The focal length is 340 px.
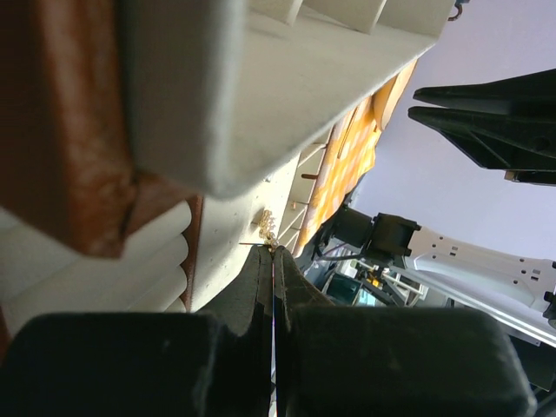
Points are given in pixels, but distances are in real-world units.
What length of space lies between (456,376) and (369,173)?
891 millimetres

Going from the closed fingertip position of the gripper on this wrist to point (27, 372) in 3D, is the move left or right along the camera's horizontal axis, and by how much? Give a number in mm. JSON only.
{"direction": "left", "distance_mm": 19}

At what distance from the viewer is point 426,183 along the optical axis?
0.834m

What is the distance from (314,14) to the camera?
13.9cm

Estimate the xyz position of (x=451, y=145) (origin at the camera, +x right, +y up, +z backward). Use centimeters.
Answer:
(39.1, 14.7, -76.8)

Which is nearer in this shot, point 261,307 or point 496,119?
point 261,307

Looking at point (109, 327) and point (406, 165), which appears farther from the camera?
point (406, 165)

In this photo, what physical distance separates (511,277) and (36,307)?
1.841 ft

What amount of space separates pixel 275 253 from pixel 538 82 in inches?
7.73

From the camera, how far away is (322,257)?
2.000 ft

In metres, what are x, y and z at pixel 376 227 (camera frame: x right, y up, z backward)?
(0.171, -0.029, -0.595)

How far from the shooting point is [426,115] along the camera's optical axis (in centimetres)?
23.5

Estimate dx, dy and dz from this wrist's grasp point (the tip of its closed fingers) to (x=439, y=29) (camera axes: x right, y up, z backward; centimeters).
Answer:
(9.4, 12.1, -4.1)

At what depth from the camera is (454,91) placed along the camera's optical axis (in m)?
0.226

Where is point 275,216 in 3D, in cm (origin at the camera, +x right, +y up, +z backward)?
(-0.2, -0.4, -19.5)

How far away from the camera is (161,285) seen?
0.111m

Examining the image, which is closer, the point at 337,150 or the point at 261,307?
the point at 261,307

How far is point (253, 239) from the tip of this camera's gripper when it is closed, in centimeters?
2.7

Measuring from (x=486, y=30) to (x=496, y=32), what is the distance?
0.055 feet

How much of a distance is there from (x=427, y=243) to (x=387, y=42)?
0.479 meters

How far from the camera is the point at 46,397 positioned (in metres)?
0.029

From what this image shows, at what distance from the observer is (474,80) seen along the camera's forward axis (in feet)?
2.249

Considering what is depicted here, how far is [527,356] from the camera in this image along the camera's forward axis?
98.2 cm

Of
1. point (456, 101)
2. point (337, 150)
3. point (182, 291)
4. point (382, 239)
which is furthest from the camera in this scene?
point (382, 239)

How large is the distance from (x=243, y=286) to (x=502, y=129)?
0.201 meters

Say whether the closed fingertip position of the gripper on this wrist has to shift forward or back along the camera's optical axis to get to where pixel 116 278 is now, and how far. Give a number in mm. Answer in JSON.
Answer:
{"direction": "back", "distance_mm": 60}

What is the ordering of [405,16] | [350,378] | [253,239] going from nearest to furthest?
[350,378] → [253,239] → [405,16]
